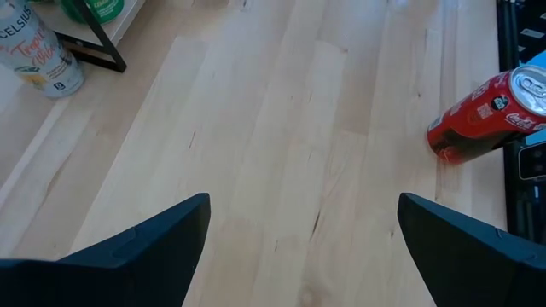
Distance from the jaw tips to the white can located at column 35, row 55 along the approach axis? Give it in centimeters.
18.7 centimeters.

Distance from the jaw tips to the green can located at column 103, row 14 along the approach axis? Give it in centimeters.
23.2 centimeters.

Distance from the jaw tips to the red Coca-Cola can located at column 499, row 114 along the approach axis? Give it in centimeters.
15.9 centimeters.

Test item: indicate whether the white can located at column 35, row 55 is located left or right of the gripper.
Left.

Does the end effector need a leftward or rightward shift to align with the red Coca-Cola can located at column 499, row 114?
Right.

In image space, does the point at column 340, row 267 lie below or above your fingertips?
Below.

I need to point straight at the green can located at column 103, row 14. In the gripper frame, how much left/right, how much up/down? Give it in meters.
Left 0.196 meters and up 0.099 meters.

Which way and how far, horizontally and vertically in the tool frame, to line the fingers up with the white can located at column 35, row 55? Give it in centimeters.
Left 24.5 centimeters and up 5.7 centimeters.

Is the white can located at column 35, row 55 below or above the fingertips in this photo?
Above.

